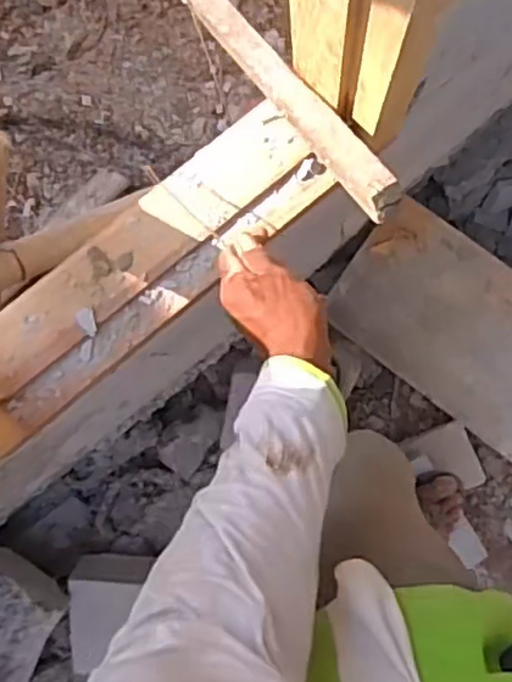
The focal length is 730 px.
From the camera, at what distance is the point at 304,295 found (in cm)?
54.3

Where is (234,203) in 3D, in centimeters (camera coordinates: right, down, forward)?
(-1.9, -12.9, 66.9)

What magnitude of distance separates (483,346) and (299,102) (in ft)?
2.97

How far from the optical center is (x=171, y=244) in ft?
2.21

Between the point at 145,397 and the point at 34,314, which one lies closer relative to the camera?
the point at 34,314

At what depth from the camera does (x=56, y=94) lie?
1442mm

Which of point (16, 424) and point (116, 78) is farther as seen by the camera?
point (116, 78)

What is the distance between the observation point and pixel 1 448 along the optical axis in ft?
2.17

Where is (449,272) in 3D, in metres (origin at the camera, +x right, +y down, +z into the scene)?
(0.364, -0.131, 1.340)

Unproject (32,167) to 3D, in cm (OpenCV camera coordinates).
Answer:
(-44.9, -35.4, 147.1)

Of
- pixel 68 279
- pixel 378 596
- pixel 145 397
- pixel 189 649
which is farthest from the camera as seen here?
pixel 145 397

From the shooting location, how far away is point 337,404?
1.687ft

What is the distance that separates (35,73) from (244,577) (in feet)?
4.35

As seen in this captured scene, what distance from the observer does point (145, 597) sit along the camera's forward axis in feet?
1.28

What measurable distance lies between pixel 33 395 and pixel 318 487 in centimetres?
33.5

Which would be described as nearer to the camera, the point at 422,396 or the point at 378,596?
the point at 378,596

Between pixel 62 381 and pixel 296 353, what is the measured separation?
266 millimetres

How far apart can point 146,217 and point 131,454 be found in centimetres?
91.1

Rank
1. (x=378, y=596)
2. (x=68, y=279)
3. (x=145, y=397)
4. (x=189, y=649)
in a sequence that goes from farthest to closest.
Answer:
(x=145, y=397), (x=68, y=279), (x=378, y=596), (x=189, y=649)

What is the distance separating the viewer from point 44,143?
1.46m

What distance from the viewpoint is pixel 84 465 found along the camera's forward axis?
1509mm

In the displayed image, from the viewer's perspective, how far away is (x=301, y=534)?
0.43 m

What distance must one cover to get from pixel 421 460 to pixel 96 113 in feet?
3.04
